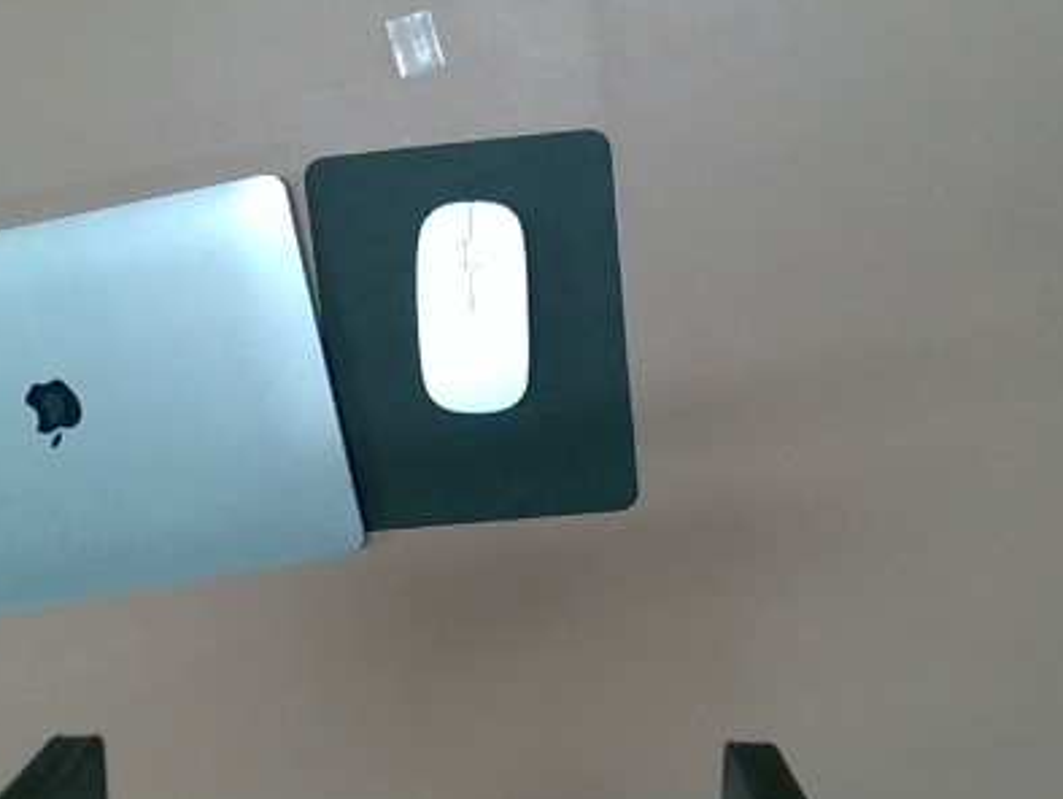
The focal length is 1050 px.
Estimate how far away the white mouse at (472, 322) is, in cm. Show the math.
Physical size ≈ 11.1 cm
Opposite edges: (472, 203), (472, 411)
Apparent size = 411 − 203 = 208 px
Distance from the camera = focal length × physical size ÷ apparent size = 1050 × 11.1 ÷ 208 = 56.0 cm
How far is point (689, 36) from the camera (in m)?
0.536
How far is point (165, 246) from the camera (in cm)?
56.1
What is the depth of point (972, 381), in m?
0.558
